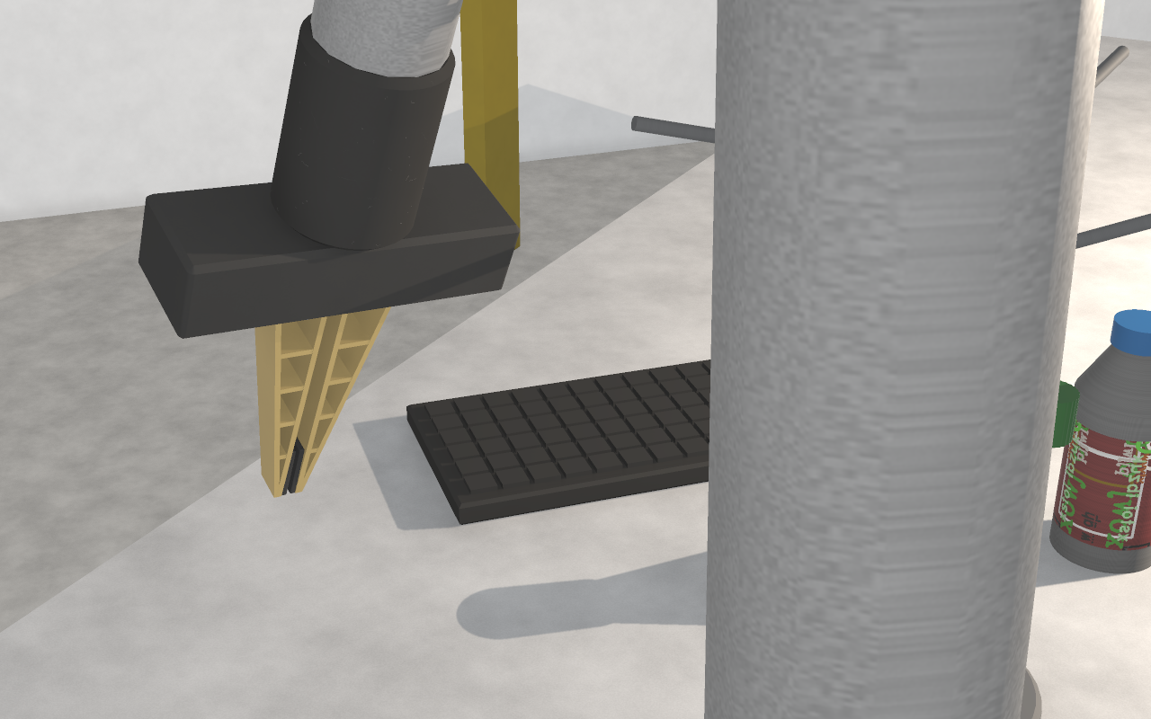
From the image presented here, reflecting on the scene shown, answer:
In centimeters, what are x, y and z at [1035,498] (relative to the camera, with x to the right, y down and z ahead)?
(6.5, 2.0, 21.3)

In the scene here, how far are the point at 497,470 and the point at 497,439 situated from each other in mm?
35

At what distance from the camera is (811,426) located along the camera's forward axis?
0.657ft

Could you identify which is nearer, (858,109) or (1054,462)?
(858,109)

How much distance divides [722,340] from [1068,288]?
0.156 feet

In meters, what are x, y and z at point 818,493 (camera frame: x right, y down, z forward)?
(0.033, 0.018, 0.204)

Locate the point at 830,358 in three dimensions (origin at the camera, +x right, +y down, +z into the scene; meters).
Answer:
(0.033, 0.000, 0.196)

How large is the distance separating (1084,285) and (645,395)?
413 millimetres

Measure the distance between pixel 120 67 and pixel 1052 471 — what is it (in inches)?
99.30

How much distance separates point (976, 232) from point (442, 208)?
1.425 ft

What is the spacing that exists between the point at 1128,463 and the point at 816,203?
0.652m

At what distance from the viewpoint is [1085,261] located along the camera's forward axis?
1.212 m

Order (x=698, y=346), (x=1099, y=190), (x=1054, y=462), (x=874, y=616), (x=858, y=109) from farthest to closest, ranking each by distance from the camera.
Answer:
(x=1099, y=190), (x=698, y=346), (x=1054, y=462), (x=874, y=616), (x=858, y=109)

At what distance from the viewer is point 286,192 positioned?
1.836 feet

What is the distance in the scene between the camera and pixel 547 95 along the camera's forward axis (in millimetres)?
3379

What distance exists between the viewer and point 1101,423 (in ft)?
2.567

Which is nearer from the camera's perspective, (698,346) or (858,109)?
(858,109)

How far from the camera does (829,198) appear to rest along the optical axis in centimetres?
18.8

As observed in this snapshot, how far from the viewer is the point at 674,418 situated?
934 millimetres

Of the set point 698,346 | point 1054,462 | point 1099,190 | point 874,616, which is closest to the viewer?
point 874,616

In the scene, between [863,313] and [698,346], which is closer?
[863,313]

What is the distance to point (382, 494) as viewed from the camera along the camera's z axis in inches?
34.80

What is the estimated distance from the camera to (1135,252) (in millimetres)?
1230
